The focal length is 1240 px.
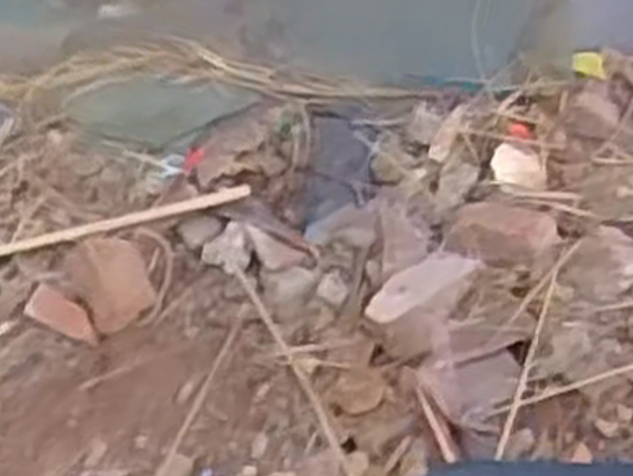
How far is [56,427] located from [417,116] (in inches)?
16.28

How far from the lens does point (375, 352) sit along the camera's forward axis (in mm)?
980

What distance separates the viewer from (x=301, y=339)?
3.359 feet

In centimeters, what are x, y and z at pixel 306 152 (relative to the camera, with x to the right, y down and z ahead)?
(-0.9, -8.0, 116.8)

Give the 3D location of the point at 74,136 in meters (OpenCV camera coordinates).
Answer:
(-0.219, -0.093, 1.168)

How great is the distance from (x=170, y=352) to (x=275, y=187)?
0.191 m

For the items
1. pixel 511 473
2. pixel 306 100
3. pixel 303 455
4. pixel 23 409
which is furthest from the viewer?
pixel 306 100

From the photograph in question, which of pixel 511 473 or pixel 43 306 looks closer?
pixel 511 473

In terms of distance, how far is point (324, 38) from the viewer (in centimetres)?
126.5

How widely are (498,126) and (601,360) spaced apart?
27.3 cm

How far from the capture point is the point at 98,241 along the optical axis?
1104mm

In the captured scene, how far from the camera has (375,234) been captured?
1.056 m

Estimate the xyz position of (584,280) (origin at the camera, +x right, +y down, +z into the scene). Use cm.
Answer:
(21.7, 3.5, 99.3)

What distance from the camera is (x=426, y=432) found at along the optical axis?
92.5 cm

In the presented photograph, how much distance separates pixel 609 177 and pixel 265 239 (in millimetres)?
306

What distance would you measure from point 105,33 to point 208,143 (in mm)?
191

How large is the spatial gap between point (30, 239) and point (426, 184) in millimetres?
346

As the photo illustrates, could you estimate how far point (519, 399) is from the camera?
0.928 m

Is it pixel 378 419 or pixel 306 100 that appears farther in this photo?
pixel 306 100

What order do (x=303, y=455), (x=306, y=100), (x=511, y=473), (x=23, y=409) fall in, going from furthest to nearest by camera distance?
(x=306, y=100), (x=23, y=409), (x=303, y=455), (x=511, y=473)

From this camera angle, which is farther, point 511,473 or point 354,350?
point 354,350

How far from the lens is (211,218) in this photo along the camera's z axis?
1126mm

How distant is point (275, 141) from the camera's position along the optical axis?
46.63 inches
